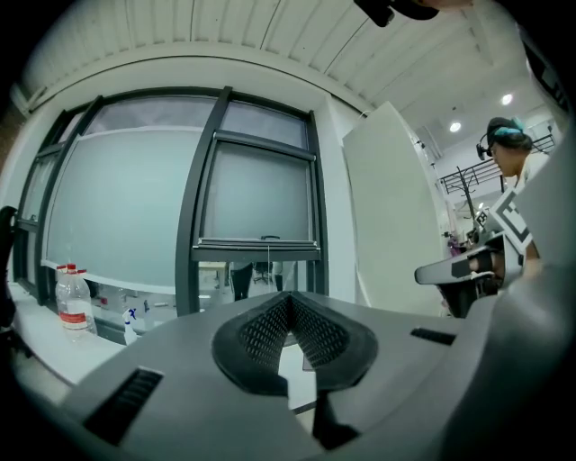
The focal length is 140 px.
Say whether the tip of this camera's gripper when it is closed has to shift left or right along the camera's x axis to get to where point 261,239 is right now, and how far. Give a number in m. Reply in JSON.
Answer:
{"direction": "left", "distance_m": 0.189}

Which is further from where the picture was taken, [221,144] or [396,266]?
[221,144]

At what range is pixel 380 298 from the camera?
538 millimetres

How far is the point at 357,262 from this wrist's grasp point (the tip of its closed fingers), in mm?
715

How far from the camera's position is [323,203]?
3.376ft

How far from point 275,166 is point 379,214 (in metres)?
0.845

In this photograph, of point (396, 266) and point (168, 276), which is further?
point (168, 276)

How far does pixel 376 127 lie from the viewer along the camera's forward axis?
0.595 meters

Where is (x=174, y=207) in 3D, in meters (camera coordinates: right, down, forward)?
(-0.711, -0.132, 0.690)

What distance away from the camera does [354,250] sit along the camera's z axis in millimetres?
735

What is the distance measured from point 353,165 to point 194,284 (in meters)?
1.207

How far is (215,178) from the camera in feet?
2.767

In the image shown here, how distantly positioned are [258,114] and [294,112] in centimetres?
42.0

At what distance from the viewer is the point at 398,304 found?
0.450m

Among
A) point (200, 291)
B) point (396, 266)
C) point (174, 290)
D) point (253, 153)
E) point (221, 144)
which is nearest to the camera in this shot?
point (396, 266)

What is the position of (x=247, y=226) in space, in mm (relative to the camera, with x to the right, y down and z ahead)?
(-278, -15, 879)

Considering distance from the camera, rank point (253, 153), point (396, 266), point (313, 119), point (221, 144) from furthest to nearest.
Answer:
point (313, 119) → point (253, 153) → point (221, 144) → point (396, 266)

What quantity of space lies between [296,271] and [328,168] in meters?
0.856

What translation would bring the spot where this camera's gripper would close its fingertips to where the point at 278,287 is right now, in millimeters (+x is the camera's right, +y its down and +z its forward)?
(-84, 378, 834)

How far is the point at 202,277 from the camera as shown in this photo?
74.3 cm

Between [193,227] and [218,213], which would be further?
[218,213]

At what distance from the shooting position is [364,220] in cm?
68.4

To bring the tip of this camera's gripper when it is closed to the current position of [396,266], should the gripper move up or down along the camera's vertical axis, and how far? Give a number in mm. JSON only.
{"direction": "down", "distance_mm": 115}

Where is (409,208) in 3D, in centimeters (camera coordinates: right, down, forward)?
(51.1, -8.7, 46.4)

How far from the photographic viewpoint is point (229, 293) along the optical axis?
79.7cm

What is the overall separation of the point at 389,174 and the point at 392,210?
184mm

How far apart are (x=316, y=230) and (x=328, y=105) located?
4.015 feet
